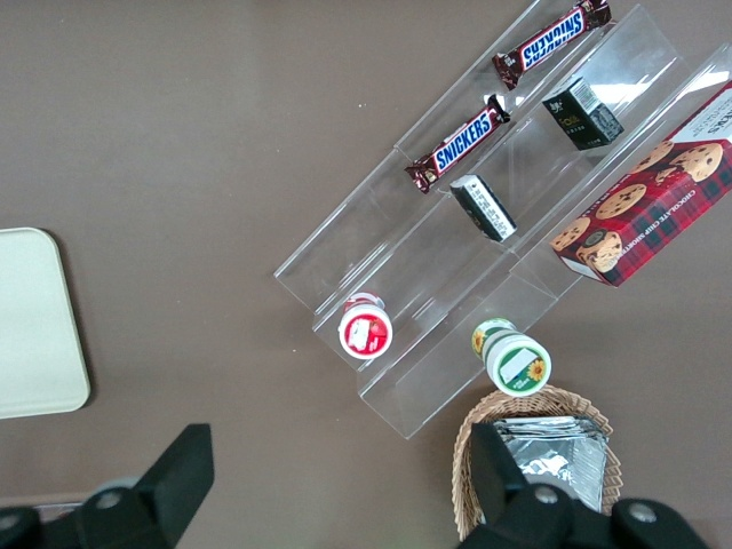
By how much does the camera's distance to pixel <520, 213> exceed its distance to pixel <549, 225> (centimetres)?
9.6

Quick one: depth of pixel <629, 340> (centimetres)?
62.2

how far away is pixel <448, 167> from pixel <520, 213>
Give it in centimetres.
14.3

I need to know: is pixel <474, 187> nearer the camera than pixel <129, 167> is?
Yes

Report the point-to-point distance between pixel <129, 167> and pixel <629, 340>. Give it in centimetres.
69.3

Compute the norm of the vector from pixel <549, 225> to pixel <246, 450>. Give it in centimetres.
49.9

